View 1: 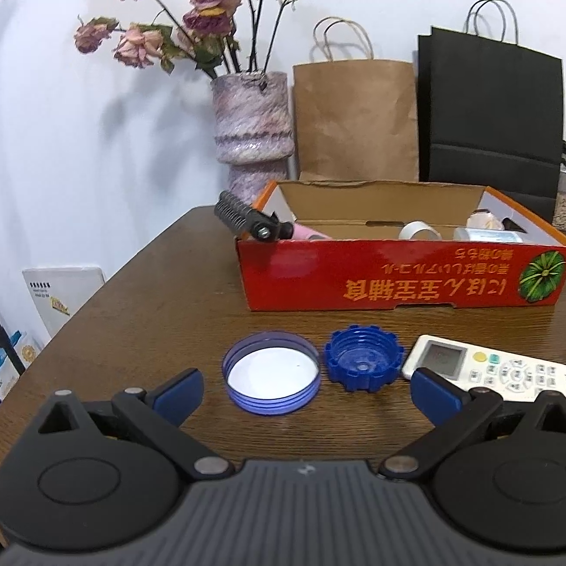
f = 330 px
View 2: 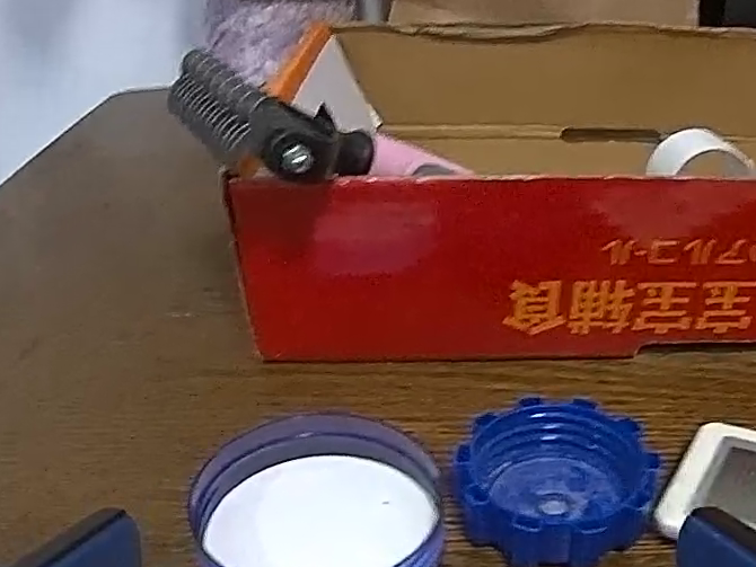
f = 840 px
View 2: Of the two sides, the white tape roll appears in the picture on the right.
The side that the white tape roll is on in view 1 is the right.
